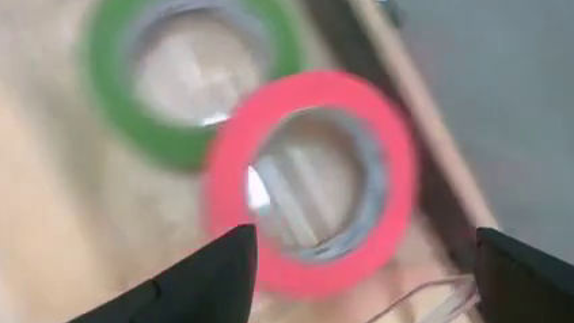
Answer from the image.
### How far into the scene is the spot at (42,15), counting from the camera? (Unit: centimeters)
Somewhere near 26.4 cm.

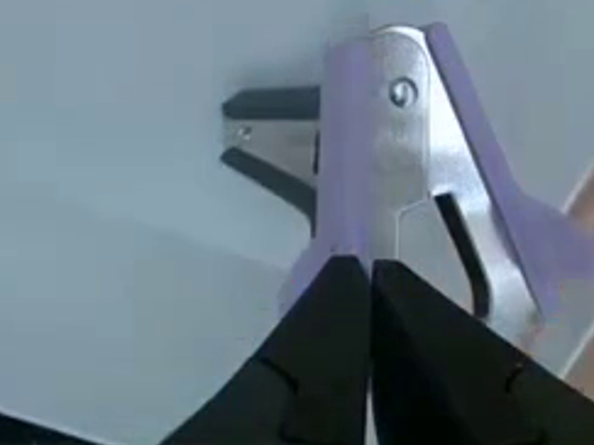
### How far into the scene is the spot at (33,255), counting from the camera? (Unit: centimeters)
Somewhere near 22.6 cm.

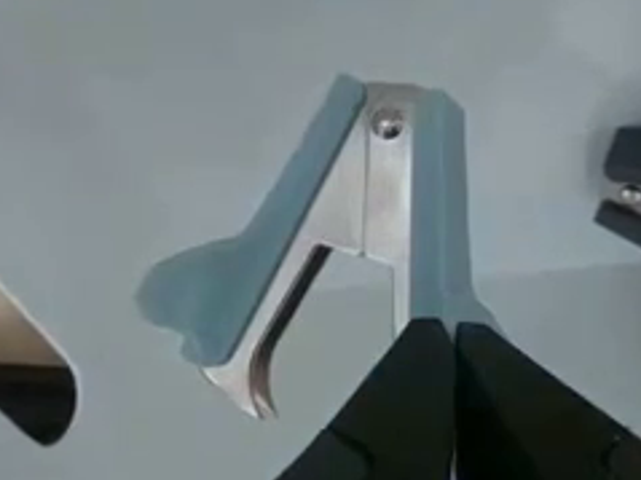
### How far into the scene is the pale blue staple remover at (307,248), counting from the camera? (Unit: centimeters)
Somewhere near 13.2 cm.

